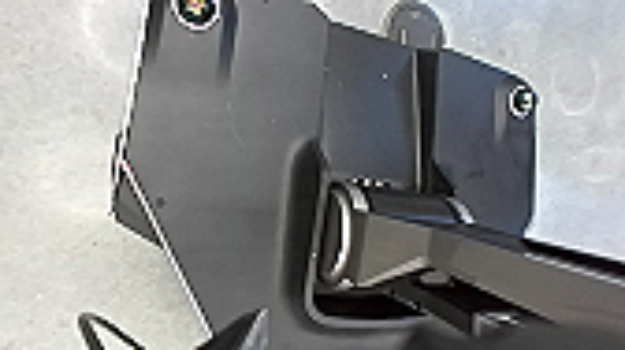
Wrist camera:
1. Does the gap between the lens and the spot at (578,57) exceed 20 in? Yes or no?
Yes
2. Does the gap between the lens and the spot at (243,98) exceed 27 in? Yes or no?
No
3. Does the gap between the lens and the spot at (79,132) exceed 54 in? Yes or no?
No
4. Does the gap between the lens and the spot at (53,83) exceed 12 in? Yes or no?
Yes
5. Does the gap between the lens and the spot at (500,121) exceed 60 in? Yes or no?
No
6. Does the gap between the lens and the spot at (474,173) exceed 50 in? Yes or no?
No
